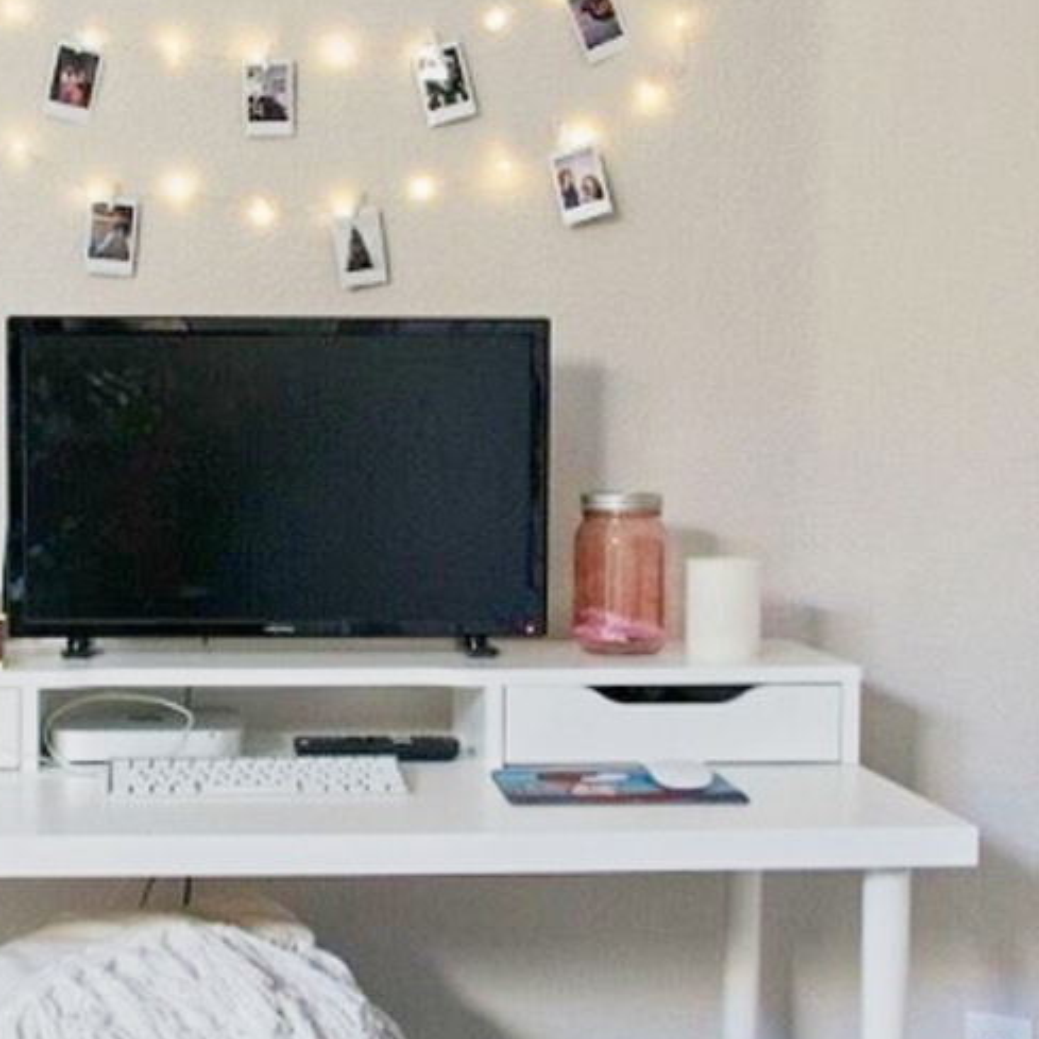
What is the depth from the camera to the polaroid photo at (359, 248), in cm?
239.6
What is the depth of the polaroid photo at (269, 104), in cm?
237.5
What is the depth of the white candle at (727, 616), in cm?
217.0
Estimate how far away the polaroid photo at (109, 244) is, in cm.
238.5
